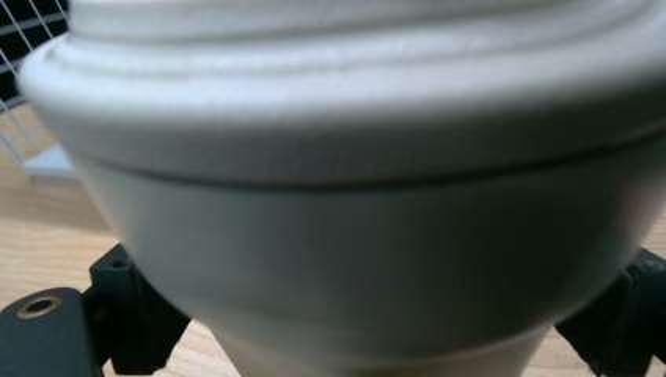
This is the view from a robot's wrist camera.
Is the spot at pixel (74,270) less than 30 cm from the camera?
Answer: Yes
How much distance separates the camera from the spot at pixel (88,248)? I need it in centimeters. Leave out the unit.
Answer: 23.0
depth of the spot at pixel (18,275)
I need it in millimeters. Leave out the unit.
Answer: 219
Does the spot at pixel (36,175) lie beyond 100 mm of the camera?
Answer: Yes
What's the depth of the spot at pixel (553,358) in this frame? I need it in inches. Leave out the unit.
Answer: 5.7
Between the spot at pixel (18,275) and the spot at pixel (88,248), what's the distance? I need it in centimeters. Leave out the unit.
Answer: 4.2
